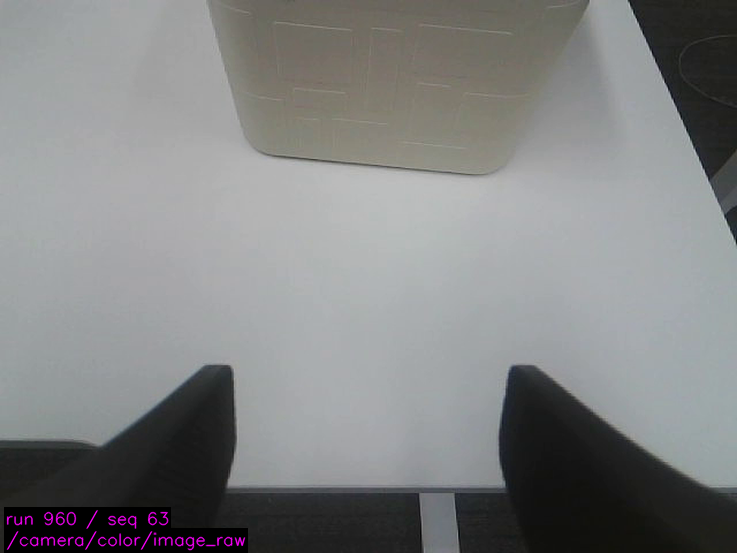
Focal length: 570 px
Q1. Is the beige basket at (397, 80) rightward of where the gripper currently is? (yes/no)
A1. yes

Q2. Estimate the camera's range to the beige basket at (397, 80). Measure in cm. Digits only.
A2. 37.2

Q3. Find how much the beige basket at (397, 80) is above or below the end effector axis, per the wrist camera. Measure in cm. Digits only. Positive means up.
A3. +4.6

